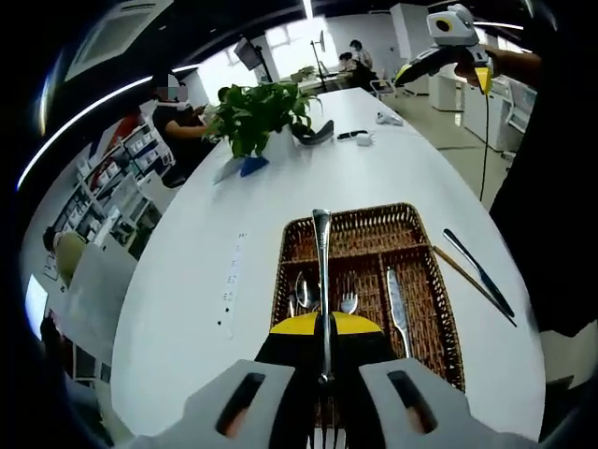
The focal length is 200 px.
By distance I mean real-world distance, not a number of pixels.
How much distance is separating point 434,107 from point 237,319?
12.998 ft

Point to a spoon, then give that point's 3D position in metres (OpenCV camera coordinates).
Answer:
(304, 290), at (-0.021, 0.097, 0.311)

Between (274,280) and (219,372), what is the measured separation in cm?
21.8

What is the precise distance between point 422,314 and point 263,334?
0.856 ft

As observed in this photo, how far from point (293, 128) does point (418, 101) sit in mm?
3747

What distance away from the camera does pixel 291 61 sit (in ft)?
11.304

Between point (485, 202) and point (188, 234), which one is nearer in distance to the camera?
point (188, 234)

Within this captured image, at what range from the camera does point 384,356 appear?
6.5 cm

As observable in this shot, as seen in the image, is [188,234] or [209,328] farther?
[188,234]

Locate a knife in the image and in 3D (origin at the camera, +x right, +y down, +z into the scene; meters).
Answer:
(396, 299), at (0.122, 0.106, 0.273)

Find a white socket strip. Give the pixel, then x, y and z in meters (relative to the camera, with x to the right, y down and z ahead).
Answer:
[231, 281], at (-0.187, 0.109, 0.390)

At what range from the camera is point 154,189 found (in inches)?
75.14

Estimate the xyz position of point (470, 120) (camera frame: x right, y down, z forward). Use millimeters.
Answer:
(2056, -1480, 1727)

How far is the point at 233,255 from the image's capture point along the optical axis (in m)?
0.438

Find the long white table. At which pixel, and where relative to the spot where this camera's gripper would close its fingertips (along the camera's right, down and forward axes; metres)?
[196,281], offset (-0.298, 0.075, 0.291)

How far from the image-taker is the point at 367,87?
88.96 inches

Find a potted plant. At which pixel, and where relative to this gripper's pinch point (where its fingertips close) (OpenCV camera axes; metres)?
(257, 112), offset (-0.177, -0.403, 0.371)

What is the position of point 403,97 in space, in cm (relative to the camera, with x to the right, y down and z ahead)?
(183.8, -283.9, 322.7)

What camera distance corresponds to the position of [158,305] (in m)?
0.392

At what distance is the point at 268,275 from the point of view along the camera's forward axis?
0.377m

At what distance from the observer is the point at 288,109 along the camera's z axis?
517 mm

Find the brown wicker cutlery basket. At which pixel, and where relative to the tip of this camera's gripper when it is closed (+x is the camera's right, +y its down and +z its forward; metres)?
(411, 217), offset (0.181, -0.075, 0.220)

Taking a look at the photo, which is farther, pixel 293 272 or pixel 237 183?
pixel 237 183
